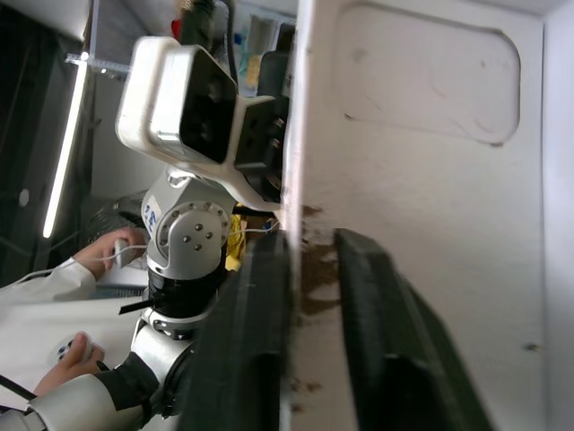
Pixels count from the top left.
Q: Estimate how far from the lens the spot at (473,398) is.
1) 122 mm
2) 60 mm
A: 2)
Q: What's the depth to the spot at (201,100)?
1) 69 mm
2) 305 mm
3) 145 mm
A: 3)
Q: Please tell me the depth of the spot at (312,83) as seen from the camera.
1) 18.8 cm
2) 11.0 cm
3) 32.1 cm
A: 2)
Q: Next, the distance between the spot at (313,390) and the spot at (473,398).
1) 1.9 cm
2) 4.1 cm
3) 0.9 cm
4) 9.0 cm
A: 2)
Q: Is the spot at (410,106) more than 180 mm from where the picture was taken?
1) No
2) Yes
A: 1)
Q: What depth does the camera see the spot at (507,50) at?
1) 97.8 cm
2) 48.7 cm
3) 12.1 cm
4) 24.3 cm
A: 3)
